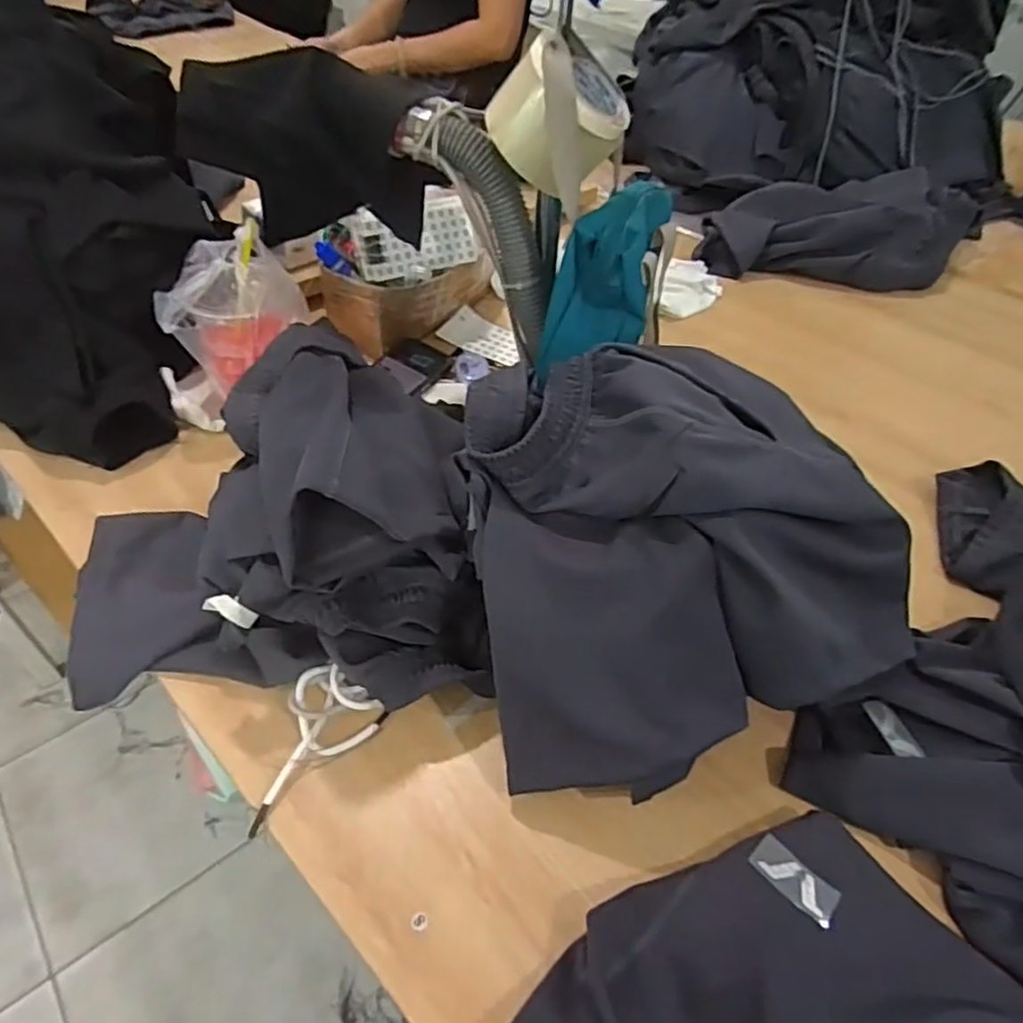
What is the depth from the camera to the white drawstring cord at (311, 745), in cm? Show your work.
Opposite edges: (247, 835), (387, 716)
Physical size parallel to the image plane ≈ 13.9 cm
Size in the image = √((387 - 247)² + (835 - 716)²) = 184 px
Focal length ≈ 690 px
Distance from the camera = focal length × physical size / size in the image = 690 × 13.9 / 184 = 52.1 cm
